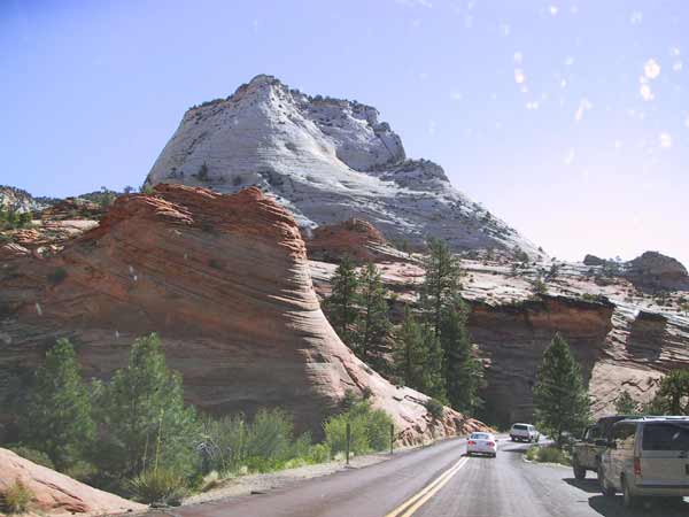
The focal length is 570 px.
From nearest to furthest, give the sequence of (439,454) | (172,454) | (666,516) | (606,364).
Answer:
1. (666,516)
2. (172,454)
3. (439,454)
4. (606,364)

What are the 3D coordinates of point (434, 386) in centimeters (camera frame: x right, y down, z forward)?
(854, 1212, 5419)

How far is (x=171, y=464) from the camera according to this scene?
15.6 metres

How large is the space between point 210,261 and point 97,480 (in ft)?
61.1

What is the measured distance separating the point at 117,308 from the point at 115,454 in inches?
656

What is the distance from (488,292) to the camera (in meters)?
76.9

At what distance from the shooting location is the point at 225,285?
34.5 m

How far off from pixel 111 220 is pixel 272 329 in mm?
12454

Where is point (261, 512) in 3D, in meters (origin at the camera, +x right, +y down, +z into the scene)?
(-1.50, 4.60, 10.34)

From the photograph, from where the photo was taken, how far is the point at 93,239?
35375 millimetres

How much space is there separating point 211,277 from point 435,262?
39.7m

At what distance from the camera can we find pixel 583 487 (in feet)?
55.1

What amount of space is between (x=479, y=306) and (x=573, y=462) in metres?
53.6

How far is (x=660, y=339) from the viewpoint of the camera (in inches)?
2835

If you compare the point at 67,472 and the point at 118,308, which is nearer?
the point at 67,472

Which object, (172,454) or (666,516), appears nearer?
(666,516)

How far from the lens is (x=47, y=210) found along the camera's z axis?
46.2 metres

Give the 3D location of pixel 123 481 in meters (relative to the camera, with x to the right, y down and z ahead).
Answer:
(-6.31, 6.38, 16.34)

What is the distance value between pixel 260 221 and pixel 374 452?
1651 centimetres

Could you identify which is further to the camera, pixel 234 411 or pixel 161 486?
pixel 234 411

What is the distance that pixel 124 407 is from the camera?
56.4ft

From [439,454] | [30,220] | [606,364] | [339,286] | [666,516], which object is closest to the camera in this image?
[666,516]

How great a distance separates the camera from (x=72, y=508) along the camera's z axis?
991 centimetres
